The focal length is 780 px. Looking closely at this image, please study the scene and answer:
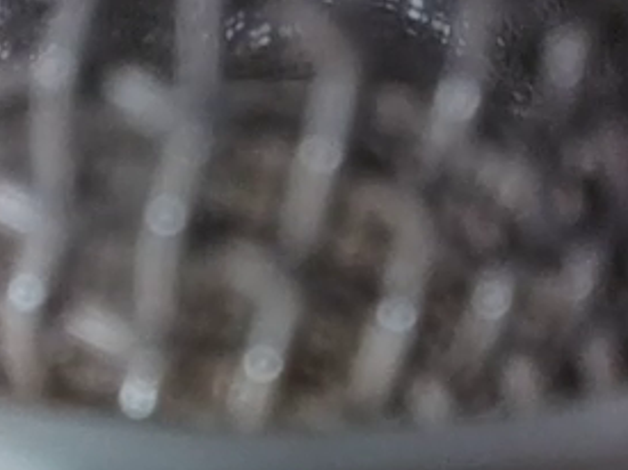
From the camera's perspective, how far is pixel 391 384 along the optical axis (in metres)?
0.043

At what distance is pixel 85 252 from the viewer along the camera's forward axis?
0.136ft

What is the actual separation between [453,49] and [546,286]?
0.015 meters

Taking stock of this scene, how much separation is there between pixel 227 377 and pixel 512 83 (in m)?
0.023

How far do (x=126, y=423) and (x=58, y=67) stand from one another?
0.066 ft

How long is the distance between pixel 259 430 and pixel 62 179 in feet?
0.057

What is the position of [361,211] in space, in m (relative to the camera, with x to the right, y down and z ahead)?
(0.003, -0.001, 0.042)

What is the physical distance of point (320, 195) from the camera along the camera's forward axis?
0.136 feet

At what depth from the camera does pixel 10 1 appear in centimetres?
3.9

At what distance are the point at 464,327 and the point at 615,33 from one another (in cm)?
1.9

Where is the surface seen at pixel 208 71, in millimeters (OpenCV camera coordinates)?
(-5, -9, 40)

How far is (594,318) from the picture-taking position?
0.045 m

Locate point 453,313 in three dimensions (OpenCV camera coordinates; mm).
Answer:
(8, 4, 43)

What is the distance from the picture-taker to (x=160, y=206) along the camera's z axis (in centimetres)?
4.1

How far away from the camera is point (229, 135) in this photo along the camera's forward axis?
0.041m

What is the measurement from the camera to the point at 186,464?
0.041 meters

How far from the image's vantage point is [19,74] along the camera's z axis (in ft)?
0.130
